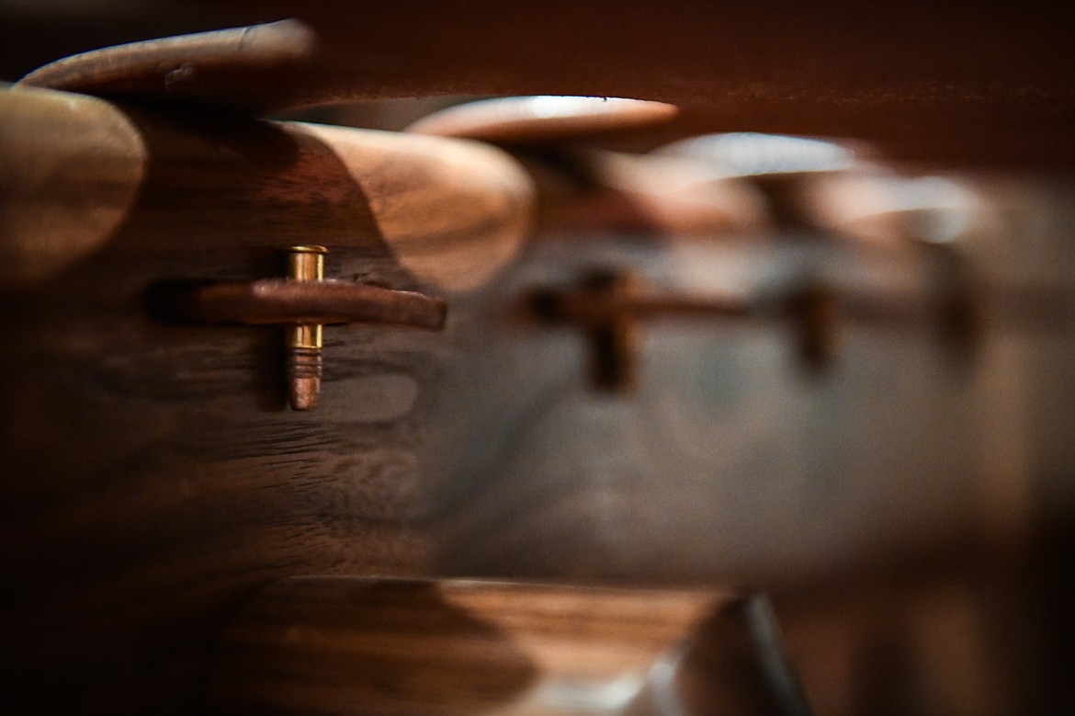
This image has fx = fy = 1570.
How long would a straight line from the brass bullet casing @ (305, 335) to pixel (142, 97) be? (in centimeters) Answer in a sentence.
Going straight from the brass bullet casing @ (305, 335) to pixel (142, 97) covers 4.3 centimeters.
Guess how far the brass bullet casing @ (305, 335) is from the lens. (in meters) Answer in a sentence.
The brass bullet casing @ (305, 335) sits 0.240 meters from the camera.
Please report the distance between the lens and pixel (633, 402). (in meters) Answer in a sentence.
The z-distance from the camera to pixel (633, 402) is 0.346 meters.
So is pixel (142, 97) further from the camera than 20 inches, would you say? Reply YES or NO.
NO
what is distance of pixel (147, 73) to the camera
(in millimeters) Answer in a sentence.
The camera sees pixel (147, 73) at a depth of 229 millimeters.
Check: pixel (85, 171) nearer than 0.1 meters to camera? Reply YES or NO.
NO
